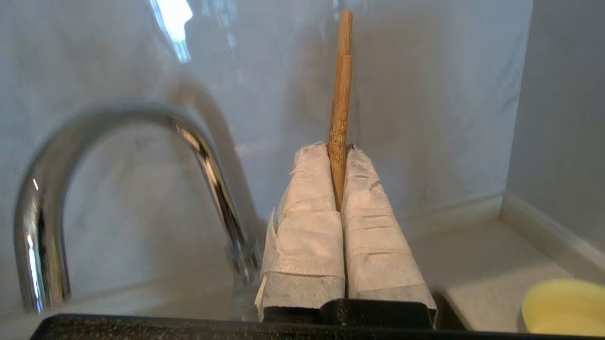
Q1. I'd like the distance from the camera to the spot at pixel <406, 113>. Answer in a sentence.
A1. In camera coordinates, the spot at pixel <406, 113> has a depth of 16.4 in.

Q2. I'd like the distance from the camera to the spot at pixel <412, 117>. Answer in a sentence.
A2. In camera coordinates, the spot at pixel <412, 117> has a depth of 16.6 in.

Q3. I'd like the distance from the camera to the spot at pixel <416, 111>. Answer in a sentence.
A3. In camera coordinates, the spot at pixel <416, 111> has a depth of 16.5 in.

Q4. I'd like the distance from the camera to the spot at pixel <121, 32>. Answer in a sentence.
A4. In camera coordinates, the spot at pixel <121, 32> has a depth of 12.5 in.

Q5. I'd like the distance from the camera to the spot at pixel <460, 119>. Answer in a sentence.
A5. In camera coordinates, the spot at pixel <460, 119> has a depth of 17.1 in.

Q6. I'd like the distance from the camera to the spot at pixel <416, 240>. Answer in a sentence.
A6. In camera coordinates, the spot at pixel <416, 240> has a depth of 19.9 in.

